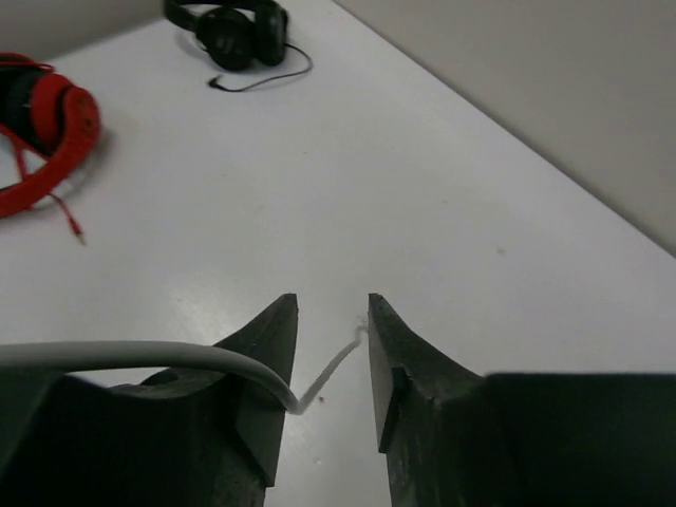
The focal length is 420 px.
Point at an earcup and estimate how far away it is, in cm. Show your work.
Location: (270, 16)
Edges: (256, 34), (285, 34)
Apparent span = 285 - 256 = 29 px
Real span ≈ 3.9 cm
Depth = focal length × real span / apparent span = 420 × 3.9 / 29 = 56.5 cm
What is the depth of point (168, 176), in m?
0.467
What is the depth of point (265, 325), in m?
0.109
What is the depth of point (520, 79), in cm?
47.4
